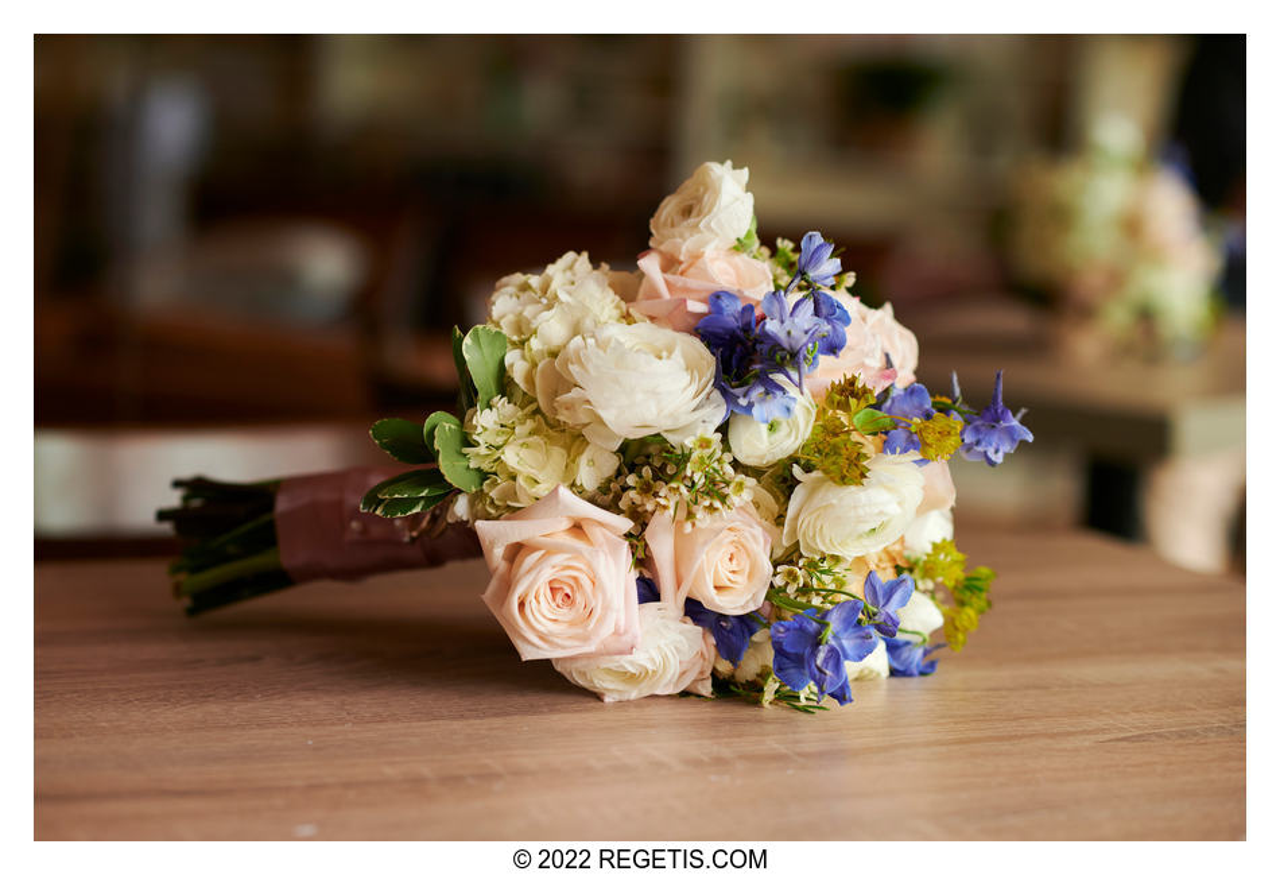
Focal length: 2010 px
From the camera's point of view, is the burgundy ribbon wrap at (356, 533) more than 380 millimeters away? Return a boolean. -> True
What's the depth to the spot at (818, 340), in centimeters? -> 76.8 centimeters.
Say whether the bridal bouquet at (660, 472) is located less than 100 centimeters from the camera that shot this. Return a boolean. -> True
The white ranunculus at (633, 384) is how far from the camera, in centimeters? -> 74.9 centimeters.
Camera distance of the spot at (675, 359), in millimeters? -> 756 millimeters.
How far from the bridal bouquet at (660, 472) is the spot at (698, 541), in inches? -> 1.2 inches.
